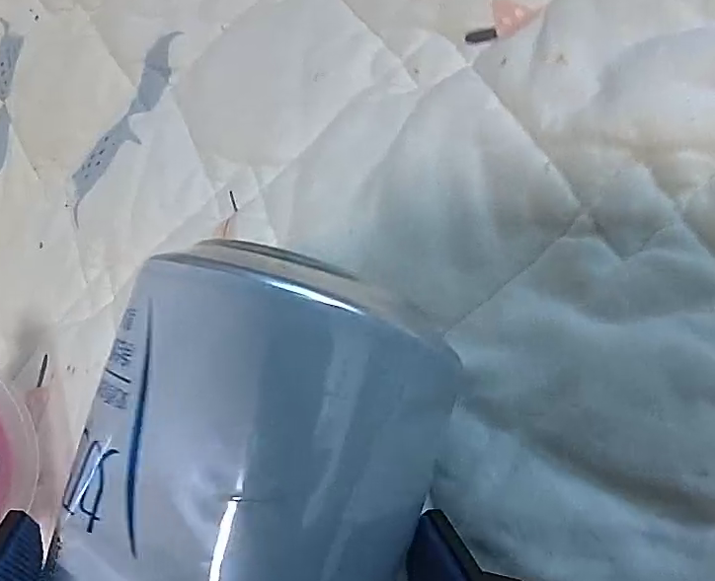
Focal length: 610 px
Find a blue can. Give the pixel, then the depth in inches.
(x=233, y=541), 3.2 inches
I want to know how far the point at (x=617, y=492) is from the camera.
3.9 inches
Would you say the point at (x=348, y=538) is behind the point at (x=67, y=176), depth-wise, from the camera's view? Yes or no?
No
